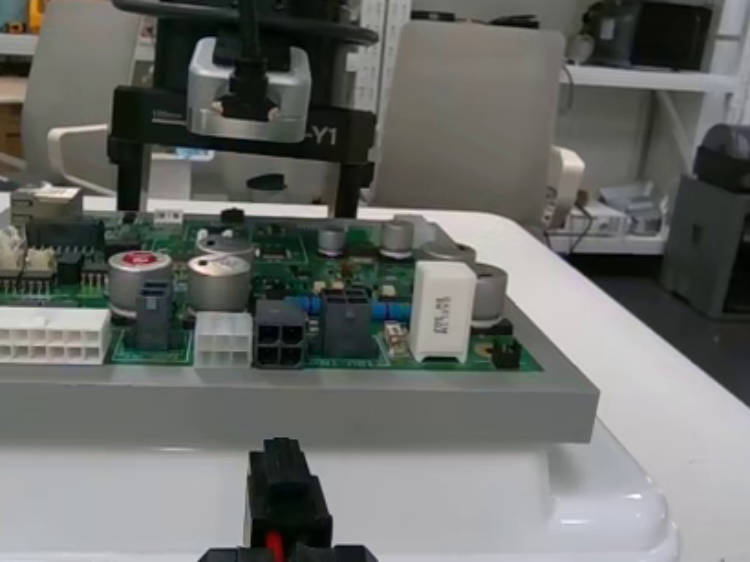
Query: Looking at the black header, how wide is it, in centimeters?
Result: 1.4
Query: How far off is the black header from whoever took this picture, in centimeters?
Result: 18.1
